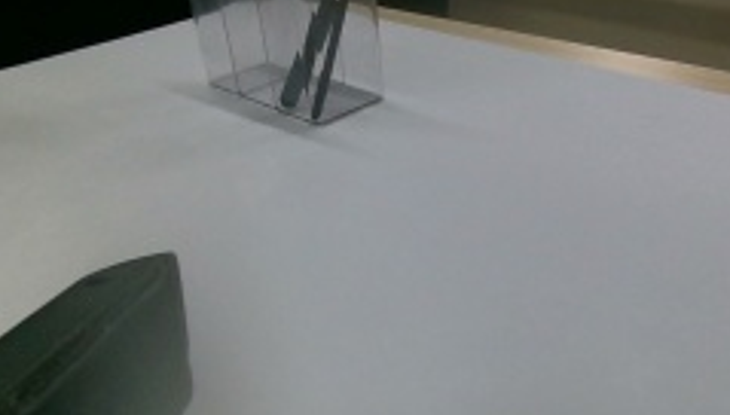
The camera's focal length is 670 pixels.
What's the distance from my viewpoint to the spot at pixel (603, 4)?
about 153.9 cm
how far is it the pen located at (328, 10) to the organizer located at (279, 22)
about 2.9 cm
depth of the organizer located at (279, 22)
about 39.7 cm
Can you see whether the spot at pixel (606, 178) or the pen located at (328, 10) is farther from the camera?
the pen located at (328, 10)
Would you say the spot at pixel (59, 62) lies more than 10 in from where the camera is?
yes
